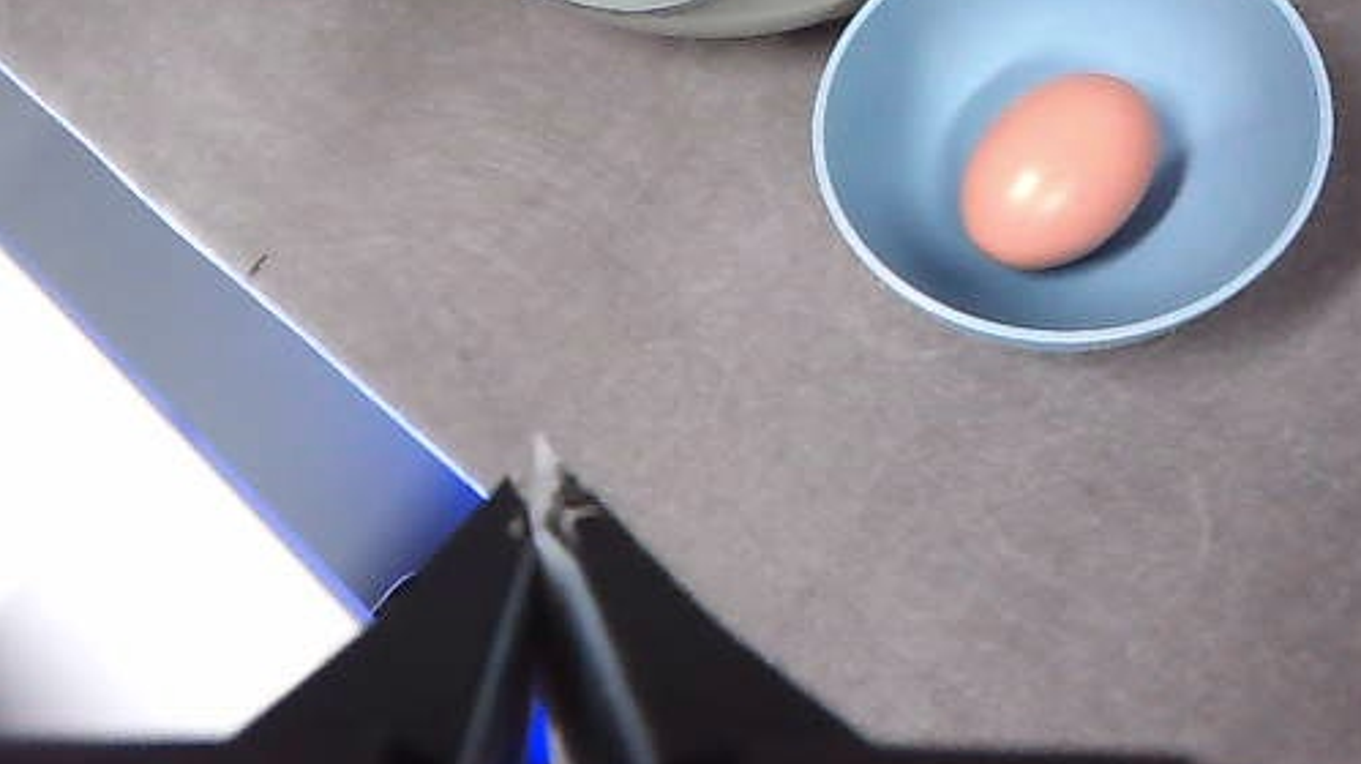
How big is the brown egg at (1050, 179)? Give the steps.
Actual size ≈ 5.7 cm
Endpoints: (982, 248), (1138, 92)
Size in pixels = sqrt((1138 - 982)^2 + (248 - 92)^2) = 221 px
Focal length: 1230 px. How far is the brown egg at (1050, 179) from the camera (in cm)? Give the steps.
Distance from the camera = focal length * actual size / size in pixels = 1230 * 5.7 / 221 = 31.7 cm
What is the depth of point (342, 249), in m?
0.434
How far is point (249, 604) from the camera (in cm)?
40.2
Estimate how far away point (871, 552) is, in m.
0.342
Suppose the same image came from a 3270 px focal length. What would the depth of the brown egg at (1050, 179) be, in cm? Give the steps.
Distance from the camera = focal length * actual size / size in pixels = 3270 * 5.7 / 221 = 84.3 cm
